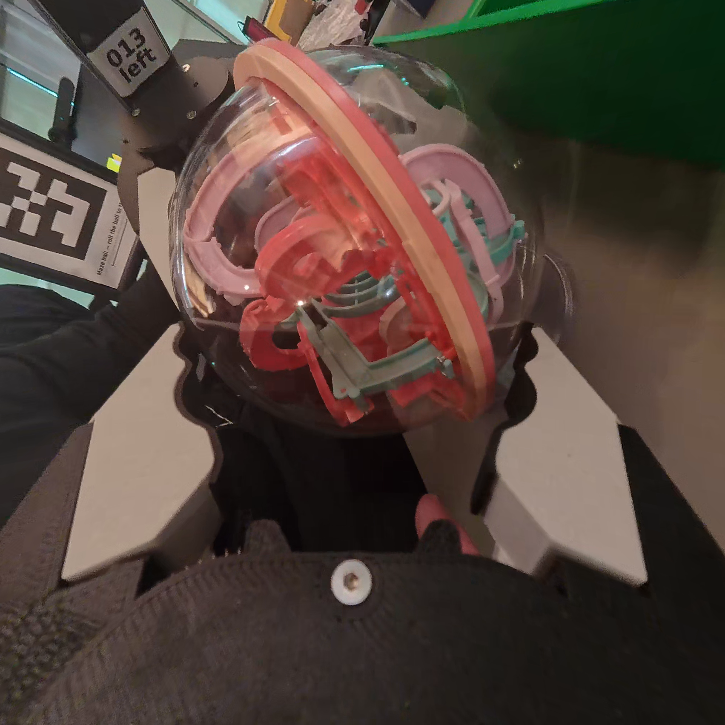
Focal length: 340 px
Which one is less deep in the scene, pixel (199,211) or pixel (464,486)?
pixel (199,211)
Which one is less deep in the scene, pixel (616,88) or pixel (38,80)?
pixel (616,88)
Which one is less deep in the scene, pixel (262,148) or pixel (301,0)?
pixel (262,148)
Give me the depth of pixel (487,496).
7.7 centimeters
